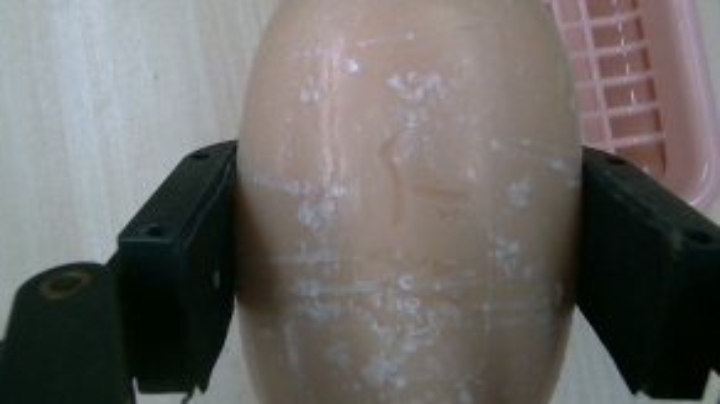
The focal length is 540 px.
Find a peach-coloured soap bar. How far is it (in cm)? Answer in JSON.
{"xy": [408, 198], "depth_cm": 6.9}
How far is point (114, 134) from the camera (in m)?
0.18
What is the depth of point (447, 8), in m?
0.07
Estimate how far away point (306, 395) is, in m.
0.07
